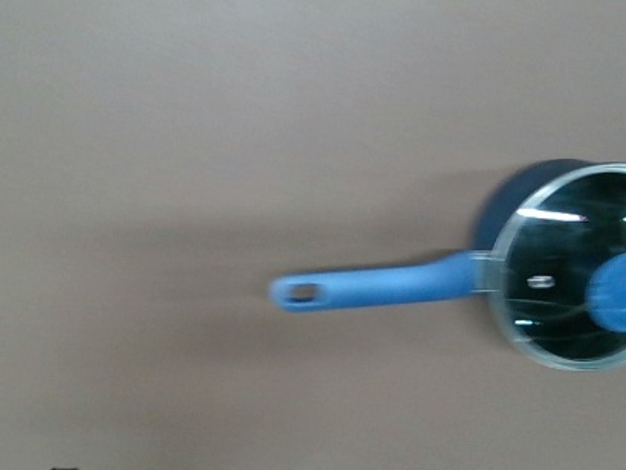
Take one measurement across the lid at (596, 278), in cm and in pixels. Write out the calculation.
Real span ≈ 16.8 cm
Opposite edges: (596, 165), (596, 368)
Span in pixels = 368 - 165 = 203 px
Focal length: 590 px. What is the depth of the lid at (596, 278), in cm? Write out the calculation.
Depth = focal length × real span / span in pixels = 590 × 16.8 / 203 = 48.8 cm
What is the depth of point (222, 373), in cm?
57.0
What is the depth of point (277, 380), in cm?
57.5
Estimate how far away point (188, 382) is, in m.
0.57
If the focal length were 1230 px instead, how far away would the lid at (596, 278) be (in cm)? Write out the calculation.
Depth = focal length × real span / span in pixels = 1230 × 16.8 / 203 = 101.8 cm
